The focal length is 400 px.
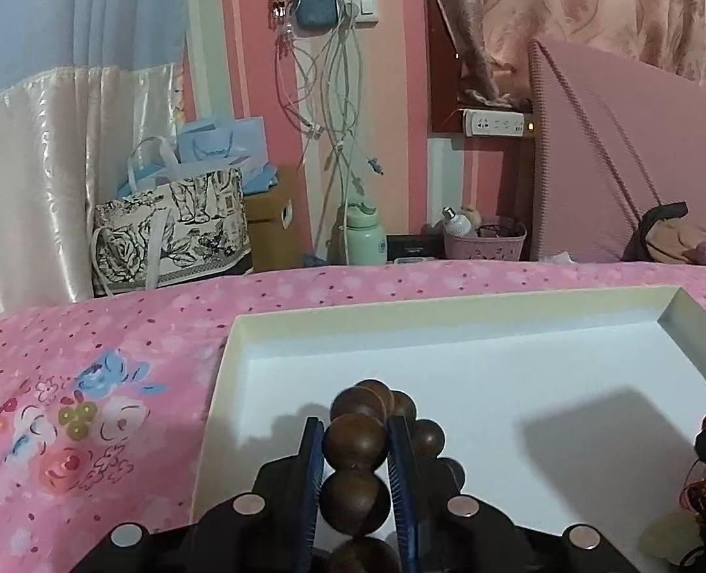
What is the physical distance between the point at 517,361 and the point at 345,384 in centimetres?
10.6

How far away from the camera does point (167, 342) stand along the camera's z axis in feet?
0.829

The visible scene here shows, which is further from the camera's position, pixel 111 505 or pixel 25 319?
pixel 25 319

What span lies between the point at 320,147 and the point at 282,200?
0.212 metres

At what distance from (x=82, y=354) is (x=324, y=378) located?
181 mm

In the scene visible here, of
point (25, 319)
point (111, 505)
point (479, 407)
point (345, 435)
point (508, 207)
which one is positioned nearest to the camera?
point (345, 435)

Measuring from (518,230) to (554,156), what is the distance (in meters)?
0.222

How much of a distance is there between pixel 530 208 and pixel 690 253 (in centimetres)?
44.1

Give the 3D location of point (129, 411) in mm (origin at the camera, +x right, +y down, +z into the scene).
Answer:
(-133, 70, 202)

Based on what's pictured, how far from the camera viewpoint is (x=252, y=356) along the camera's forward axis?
235mm

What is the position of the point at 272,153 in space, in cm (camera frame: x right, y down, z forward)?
(-18.8, -31.7, 89.8)

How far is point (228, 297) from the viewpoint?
30.3 cm

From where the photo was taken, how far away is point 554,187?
2.622 ft

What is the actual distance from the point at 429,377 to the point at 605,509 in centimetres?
12.3

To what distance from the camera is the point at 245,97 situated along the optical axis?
2.722 feet

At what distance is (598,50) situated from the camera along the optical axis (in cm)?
70.6

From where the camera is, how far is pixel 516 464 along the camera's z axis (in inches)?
6.61

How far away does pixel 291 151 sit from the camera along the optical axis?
0.897 m

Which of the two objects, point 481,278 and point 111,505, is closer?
point 111,505

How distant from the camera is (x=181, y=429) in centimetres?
19.4

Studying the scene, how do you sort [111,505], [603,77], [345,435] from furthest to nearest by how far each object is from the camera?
[603,77] → [111,505] → [345,435]

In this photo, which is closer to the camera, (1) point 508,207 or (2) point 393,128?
(2) point 393,128

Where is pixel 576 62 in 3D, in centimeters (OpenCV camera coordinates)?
(50.6, -53.4, 71.3)
